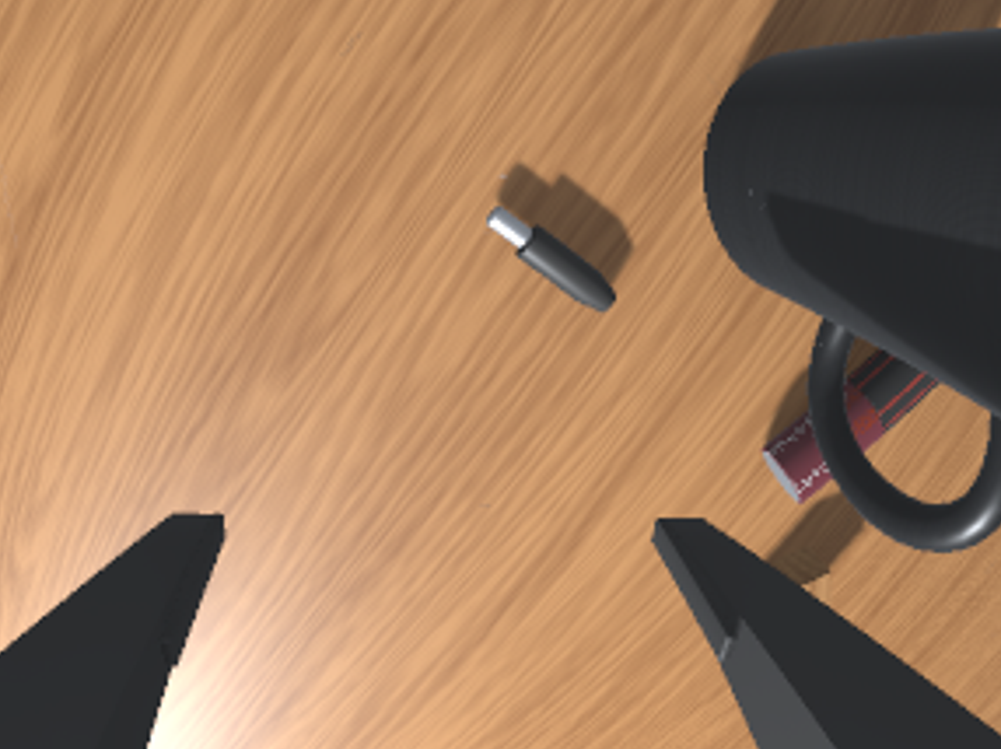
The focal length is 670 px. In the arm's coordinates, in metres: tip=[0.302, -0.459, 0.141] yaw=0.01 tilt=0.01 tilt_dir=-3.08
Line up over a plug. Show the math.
Plug: pixel (554, 260)
Spot straight below the gripper: (430, 391)
Offset right in the image: about 0.027 m
Offset up in the image: about 0.038 m
Image right, in the arm's axes = (cos(yaw), sin(yaw)) = (cos(0.01), sin(0.01)) = (1.000, 0.010)
Image up, in the arm's axes = (-sin(yaw), cos(yaw)) = (-0.010, 1.000)
Move = offset right * image right + offset up * image up = 0.027 * (1.000, 0.010) + 0.038 * (-0.010, 1.000) = (0.027, 0.038) m
Goal = tip + move = (0.302, -0.459) + (0.027, 0.038) = (0.329, -0.421) m
Distance to move = sqrt(0.027^2 + 0.038^2) = 0.047 m
Already lined up (within 0.02 m)? 0.047 >= 0.02, so no
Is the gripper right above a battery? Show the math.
Battery: pixel (869, 414)
Spot straight below the gripper: (430, 391)
Offset right in the image: about 0.124 m
Offset up in the image: about 0.004 m
Image right, in the arm's axes = (cos(yaw), sin(yaw)) = (cos(0.01), sin(0.01)) = (1.000, 0.010)
Image up, in the arm's axes = (-sin(yaw), cos(yaw)) = (-0.010, 1.000)
Move = offset right * image right + offset up * image up = 0.124 * (1.000, 0.010) + 0.004 * (-0.010, 1.000) = (0.124, 0.005) m
Goal = tip + move = (0.302, -0.459) + (0.124, 0.005) = (0.426, -0.454) m
Distance to move = sqrt(0.124^2 + 0.005^2) = 0.124 m
Lined up (within 0.02 m)? 0.124 >= 0.02, so no
